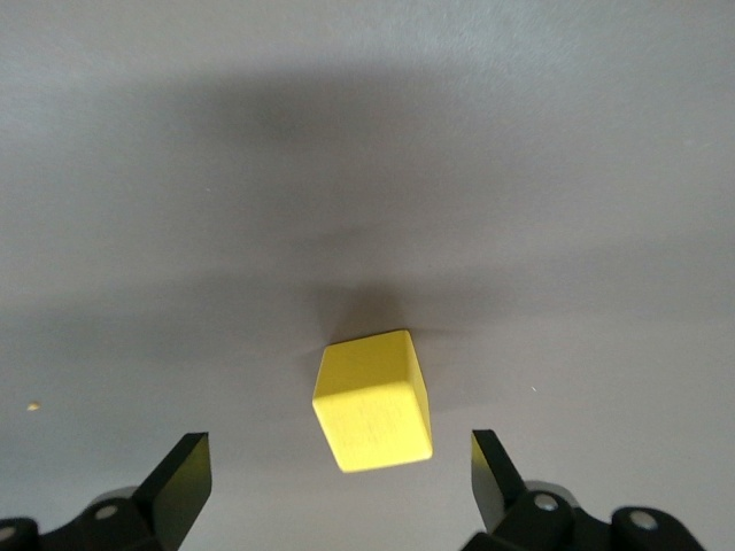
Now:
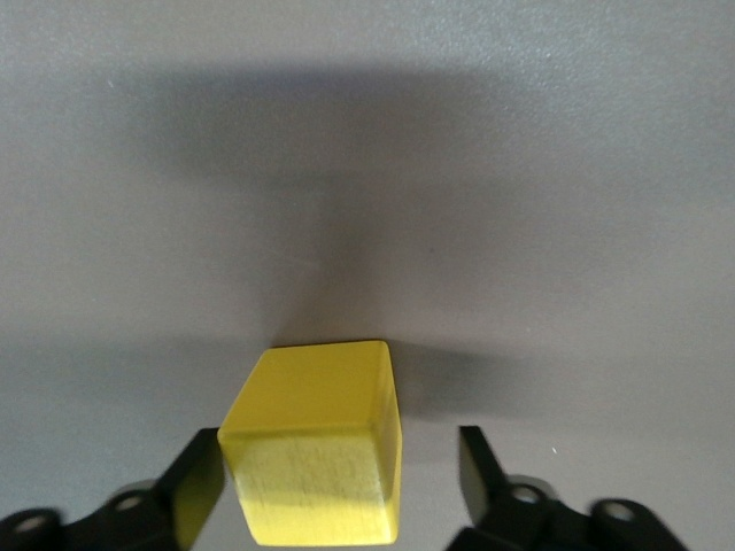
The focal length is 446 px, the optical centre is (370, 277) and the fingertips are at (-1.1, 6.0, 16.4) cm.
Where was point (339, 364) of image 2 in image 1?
[379, 349]
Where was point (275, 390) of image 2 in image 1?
[340, 372]
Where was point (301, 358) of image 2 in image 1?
[352, 349]
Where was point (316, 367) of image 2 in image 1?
[364, 354]
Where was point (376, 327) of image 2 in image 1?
[399, 321]
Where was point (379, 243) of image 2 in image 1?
[394, 266]
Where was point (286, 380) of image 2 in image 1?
[346, 364]
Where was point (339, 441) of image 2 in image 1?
[389, 395]
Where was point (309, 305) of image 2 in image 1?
[352, 313]
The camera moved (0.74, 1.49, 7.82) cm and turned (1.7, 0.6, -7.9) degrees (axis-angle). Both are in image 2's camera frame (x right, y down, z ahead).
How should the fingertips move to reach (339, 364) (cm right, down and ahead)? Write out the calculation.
Same point in image 1: (379, 349)
Lens distortion: small
Corrected for the turn = (379, 349) rotated by (-1.7, -0.6, 7.9) degrees = (363, 363)
Parallax in x = 363 - 339 = 24 px
Pixels from centre = 363 - 370 = -7 px
Depth = (focal length × move right - pixels from centre × move ahead) / parallax = (446 × 0.74 - (-7) × 7.82) / 24 = (330.04 - (-54.74)) / 24 = 384.78 / 24 = 16.0 cm
Right of the camera = (x - centre x) × depth / focal length = (339 - 370) × 16.0 / 446 = -1.1 cm
Down from the camera = (y - centre y) × depth / focal length = (364 - 277) × 16.0 / 446 = 3.1 cm
Offset = (right, down, depth) - fingertips = (-1.1, 3.1, 16.0) - (-1.1, 6.0, 16.4) = (0.0, -2.9, -0.4) cm
If I closed now, would that point be between the fingertips? no
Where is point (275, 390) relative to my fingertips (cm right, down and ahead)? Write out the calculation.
Same point in image 1: (340, 372)
Lens distortion: small
Corrected for the turn = (340, 372) rotated by (-1.7, -0.6, 7.9) degrees = (321, 381)
Parallax in x = 321 - 275 = 46 px
Pixels from centre = 321 - 370 = -49 px
Depth = (focal length × move right - pixels from centre × move ahead) / parallax = (446 × 0.74 - (-49) × 7.82) / 46 = (330.04 - (-383.18)) / 46 = 713.22 / 46 = 15.5 cm
Right of the camera = (x - centre x) × depth / focal length = (275 - 370) × 15.5 / 446 = -3.3 cm
Down from the camera = (y - centre y) × depth / focal length = (390 - 277) × 15.5 / 446 = 3.9 cm
Offset = (right, down, depth) - fingertips = (-3.3, 3.9, 15.5) - (-1.1, 6.0, 16.4) = (-2.2, -2.1, -0.9) cm
If I closed now, would that point be between the fingertips? no
